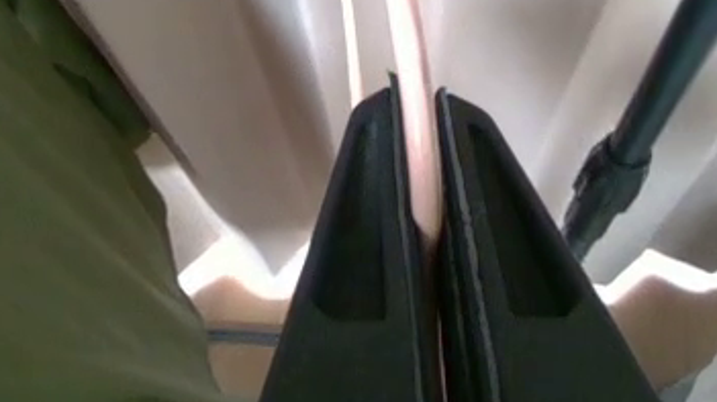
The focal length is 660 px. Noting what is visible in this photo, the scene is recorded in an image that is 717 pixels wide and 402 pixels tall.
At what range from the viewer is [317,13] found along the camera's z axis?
0.548 metres

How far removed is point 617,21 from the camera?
1.835ft

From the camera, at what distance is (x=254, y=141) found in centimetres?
74.0

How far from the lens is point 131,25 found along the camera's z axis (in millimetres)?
532

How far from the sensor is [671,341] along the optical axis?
104.0cm

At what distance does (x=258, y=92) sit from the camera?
656mm

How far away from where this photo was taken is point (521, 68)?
62.2 centimetres

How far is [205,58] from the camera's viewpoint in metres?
0.587
